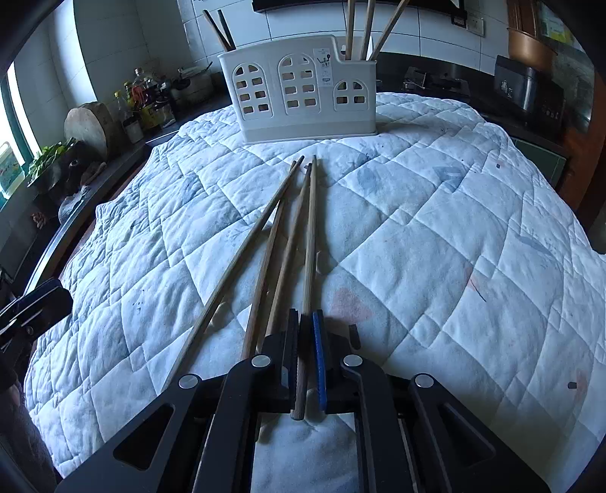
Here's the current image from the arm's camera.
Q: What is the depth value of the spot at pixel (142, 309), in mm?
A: 149 millimeters
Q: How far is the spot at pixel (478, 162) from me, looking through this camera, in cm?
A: 21.3 centimeters
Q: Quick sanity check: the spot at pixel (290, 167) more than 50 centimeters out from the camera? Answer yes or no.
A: No
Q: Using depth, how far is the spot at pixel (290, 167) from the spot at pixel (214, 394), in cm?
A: 22.2 centimeters
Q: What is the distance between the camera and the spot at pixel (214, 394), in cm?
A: 6.7 centimeters
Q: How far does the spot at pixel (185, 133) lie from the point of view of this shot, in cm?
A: 42.3 centimeters
